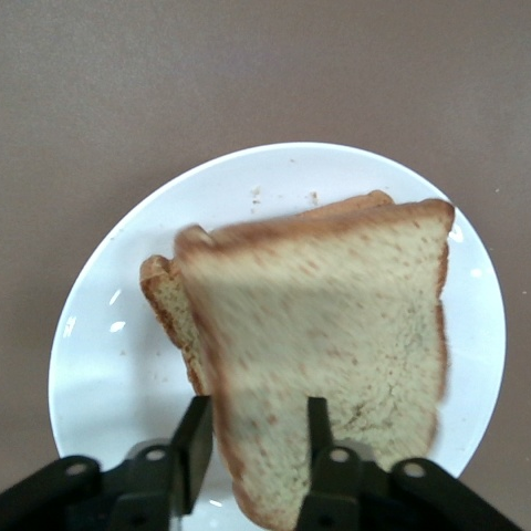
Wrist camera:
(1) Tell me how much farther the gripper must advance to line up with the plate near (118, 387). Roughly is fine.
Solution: 3 cm.
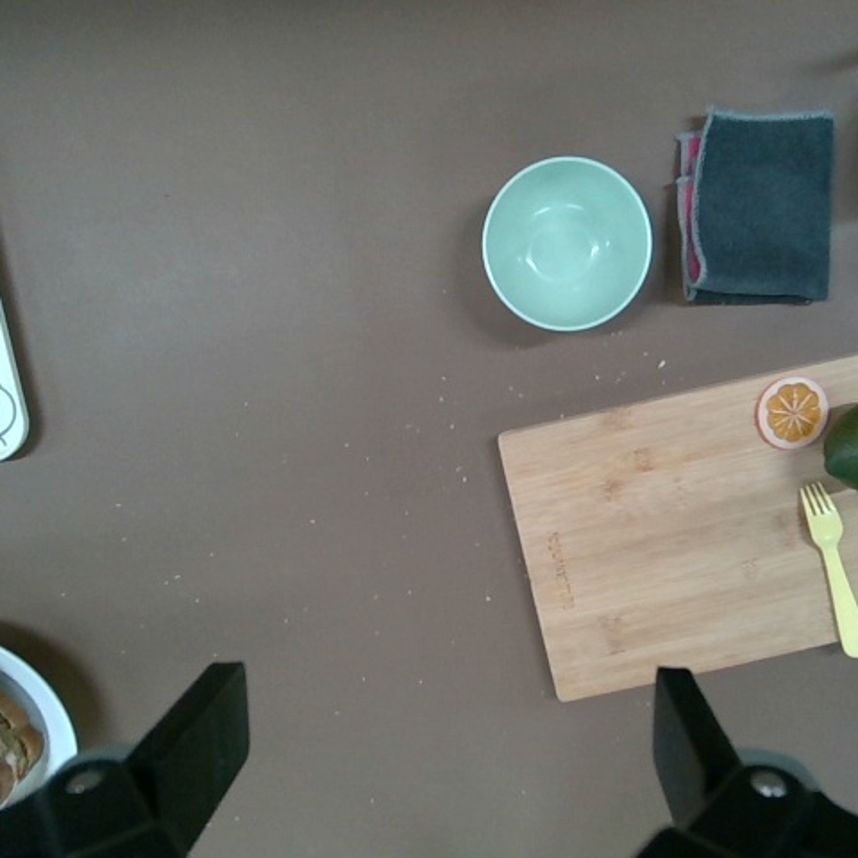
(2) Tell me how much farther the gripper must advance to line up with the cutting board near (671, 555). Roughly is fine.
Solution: 40 cm.
